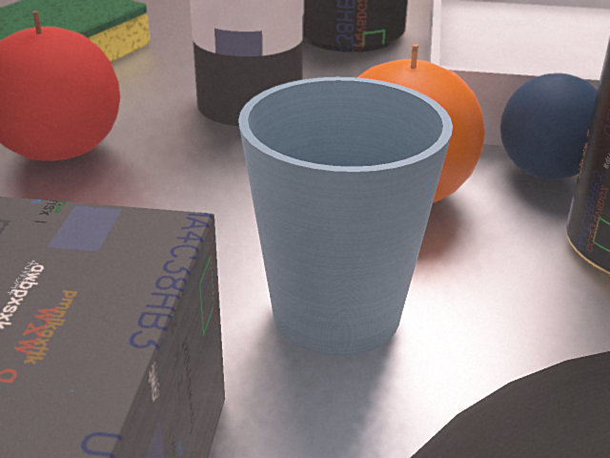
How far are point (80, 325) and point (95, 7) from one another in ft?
1.236

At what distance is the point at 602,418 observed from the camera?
24.8 centimetres

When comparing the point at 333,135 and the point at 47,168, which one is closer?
the point at 333,135

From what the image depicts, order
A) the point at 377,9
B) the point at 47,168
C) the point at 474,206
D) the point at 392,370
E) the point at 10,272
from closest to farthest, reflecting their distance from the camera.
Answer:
the point at 10,272, the point at 392,370, the point at 474,206, the point at 47,168, the point at 377,9

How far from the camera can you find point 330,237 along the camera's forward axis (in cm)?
25.2

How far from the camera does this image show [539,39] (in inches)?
21.52

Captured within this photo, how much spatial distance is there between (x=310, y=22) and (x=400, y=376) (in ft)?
1.014

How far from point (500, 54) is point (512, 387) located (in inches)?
12.59

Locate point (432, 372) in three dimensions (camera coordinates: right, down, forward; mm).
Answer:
(44, 50, 281)

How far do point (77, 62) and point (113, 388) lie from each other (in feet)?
0.785

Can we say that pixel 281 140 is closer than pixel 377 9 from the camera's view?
Yes

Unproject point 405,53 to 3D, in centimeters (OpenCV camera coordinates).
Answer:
(6.6, -11.5, 53.0)

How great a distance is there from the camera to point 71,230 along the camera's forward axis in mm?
219

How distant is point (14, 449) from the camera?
15.6 centimetres

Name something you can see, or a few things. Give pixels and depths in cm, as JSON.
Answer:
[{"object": "cup", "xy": [341, 214], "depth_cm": 24.5}]

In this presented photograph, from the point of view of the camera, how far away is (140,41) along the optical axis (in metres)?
0.527

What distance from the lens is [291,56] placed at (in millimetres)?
429

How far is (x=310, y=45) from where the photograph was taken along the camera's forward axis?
1.774 feet
